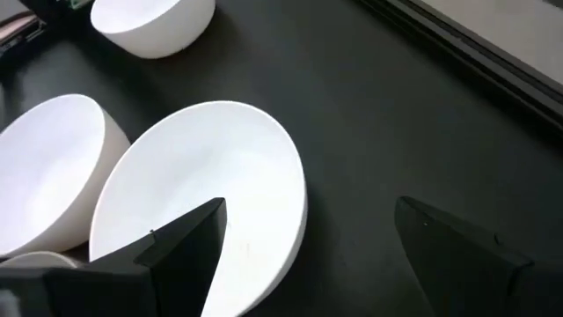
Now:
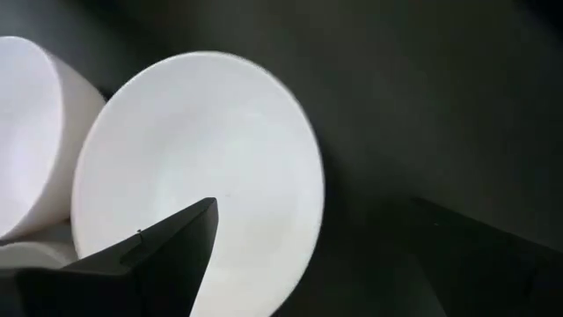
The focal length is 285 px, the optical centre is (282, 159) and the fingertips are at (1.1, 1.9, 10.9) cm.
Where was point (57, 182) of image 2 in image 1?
[82, 206]
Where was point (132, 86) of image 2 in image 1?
[158, 128]
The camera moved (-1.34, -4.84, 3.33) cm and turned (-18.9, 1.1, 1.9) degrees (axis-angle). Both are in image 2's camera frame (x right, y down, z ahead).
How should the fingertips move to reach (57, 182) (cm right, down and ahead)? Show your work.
Match in image 1: (82, 206)
Lens distortion: small
With the camera's turn undone = (82, 206) rotated by (18.9, -1.1, -1.9) degrees = (75, 118)
Parallax in y = 118 − 182 = -64 px
Pixels from centre = 118 − 159 = -41 px
Depth = (focal length × move down − pixels from centre × move ahead) ÷ parallax = (285 × (-4.84) − (-41) × 3.33) ÷ (-64) = (-1379.4 − (-136.53)) ÷ (-64) = -1242.87 ÷ (-64) = 19.4 cm
Right of the camera ≈ -15.5 cm
Down from the camera ≈ 1.6 cm
Offset = (right, down, depth) − fingertips = (-15.5, 1.6, 19.4) − (1.1, 1.9, 10.9) = (-16.6, -0.3, 8.5) cm
Would closing now pinch that exact spot? no
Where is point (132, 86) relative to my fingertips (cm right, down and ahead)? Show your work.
Match in image 1: (158, 128)
Lens distortion: small
With the camera's turn undone = (158, 128) rotated by (18.9, -1.1, -1.9) degrees = (136, 30)
Parallax in y = 30 − 86 = -56 px
Pixels from centre = 30 − 159 = -129 px
Depth = (focal length × move down − pixels from centre × move ahead) ÷ parallax = (285 × (-4.84) − (-129) × 3.33) ÷ (-56) = (-1379.4 − (-429.57)) ÷ (-56) = -949.83 ÷ (-56) = 17.0 cm
Right of the camera ≈ -9.1 cm
Down from the camera ≈ -4.4 cm
Offset = (right, down, depth) − fingertips = (-9.1, -4.4, 17.0) − (1.1, 1.9, 10.9) = (-10.2, -6.3, 6.1) cm
Would closing now pinch that exact spot? no
